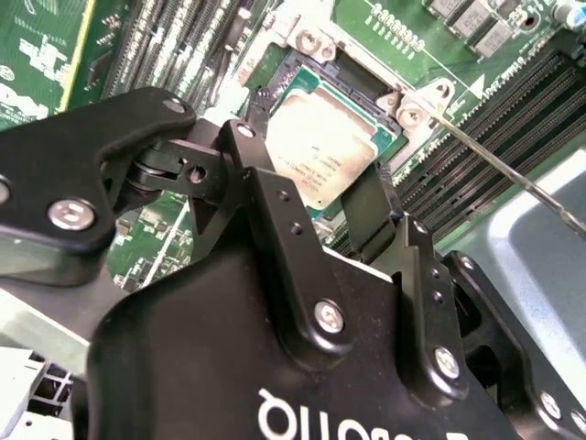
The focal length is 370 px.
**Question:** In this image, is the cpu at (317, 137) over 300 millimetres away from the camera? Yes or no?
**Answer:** No

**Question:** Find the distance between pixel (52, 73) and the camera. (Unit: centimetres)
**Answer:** 13.6 centimetres

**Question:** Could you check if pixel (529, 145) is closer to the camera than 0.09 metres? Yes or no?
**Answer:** No

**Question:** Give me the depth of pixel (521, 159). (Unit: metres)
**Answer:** 0.148 metres

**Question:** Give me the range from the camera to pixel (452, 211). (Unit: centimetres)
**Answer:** 16.6 centimetres

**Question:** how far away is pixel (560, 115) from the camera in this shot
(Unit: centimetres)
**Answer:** 13.5 centimetres

